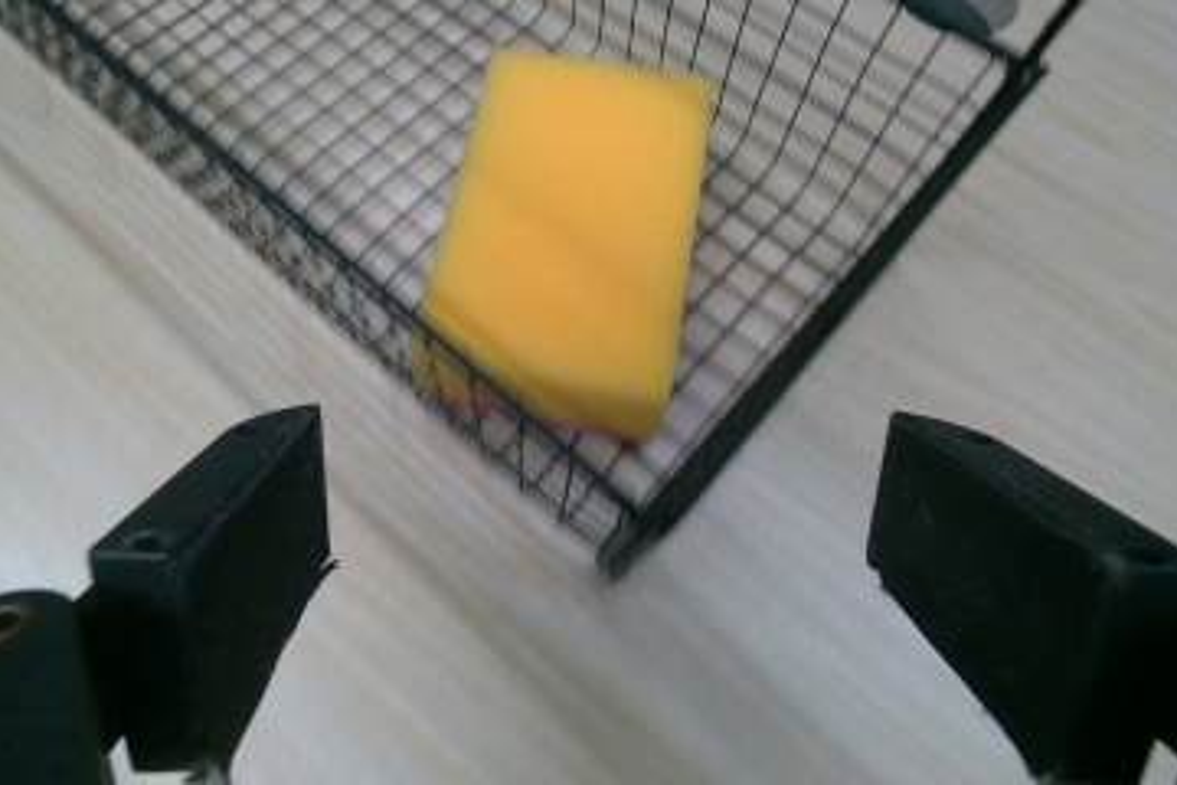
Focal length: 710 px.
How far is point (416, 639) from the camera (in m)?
0.187
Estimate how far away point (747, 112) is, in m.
0.251
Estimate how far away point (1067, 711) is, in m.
0.065
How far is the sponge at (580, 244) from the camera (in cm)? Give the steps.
Real span ≈ 6.7 cm
Edges: (446, 219), (687, 264)
Apparent span = √((687 - 446)² + (264 - 219)²) = 245 px
Distance = focal length × real span / apparent span = 710 × 6.7 / 245 = 19.4 cm
